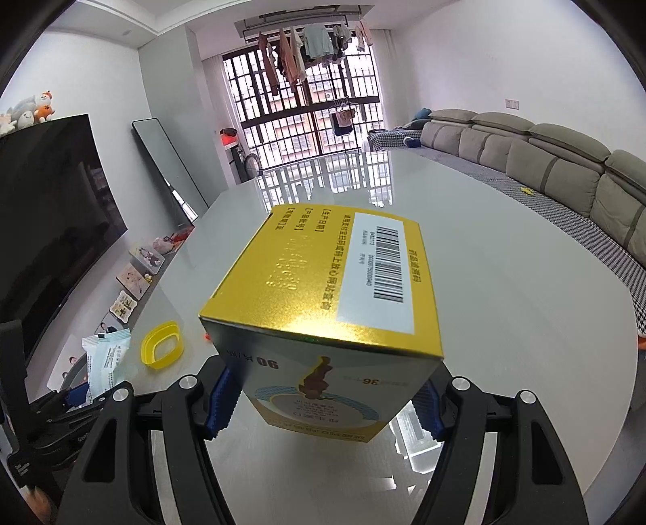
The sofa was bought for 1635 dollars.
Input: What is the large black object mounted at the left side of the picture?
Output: A television
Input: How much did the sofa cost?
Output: 1635 dollars
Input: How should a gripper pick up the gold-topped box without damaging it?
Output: Grip it gently by its opposite sides, without squeezing hard enough to crush the cardboard.
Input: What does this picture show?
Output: A black gripper is positioned around a gold and white box on a glossy white table in a living room with a sofa, a television and clothes hanging by a window.
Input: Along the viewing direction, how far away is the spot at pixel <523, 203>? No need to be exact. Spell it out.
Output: One hundred six centimetres
